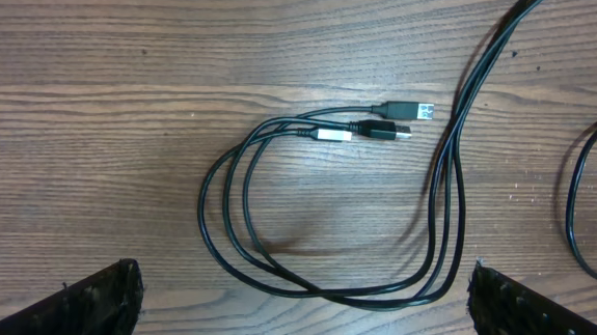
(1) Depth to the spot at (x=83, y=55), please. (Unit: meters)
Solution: ~0.260 meters.
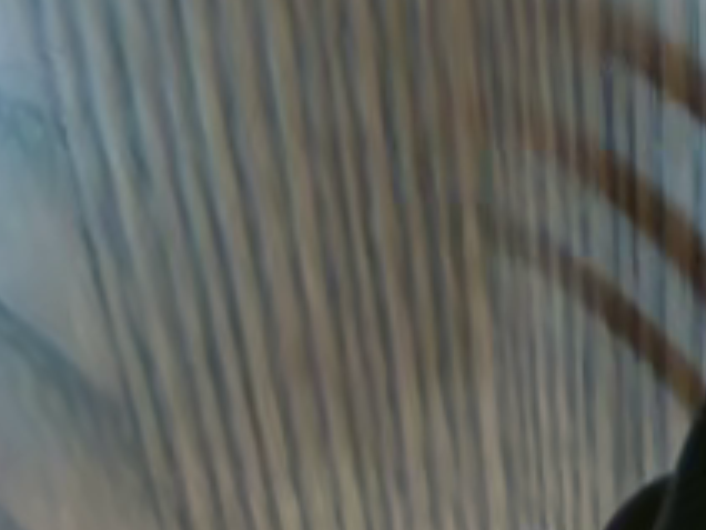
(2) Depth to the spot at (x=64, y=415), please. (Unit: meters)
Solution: ~0.129 meters.
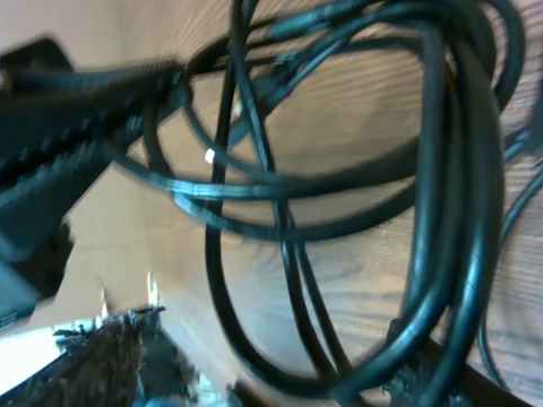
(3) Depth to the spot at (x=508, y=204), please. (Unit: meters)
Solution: ~0.180 meters.
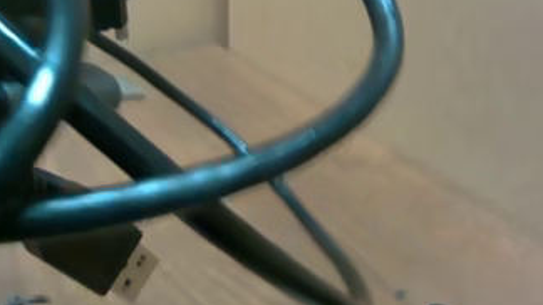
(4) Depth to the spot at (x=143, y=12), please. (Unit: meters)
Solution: ~0.975 meters.
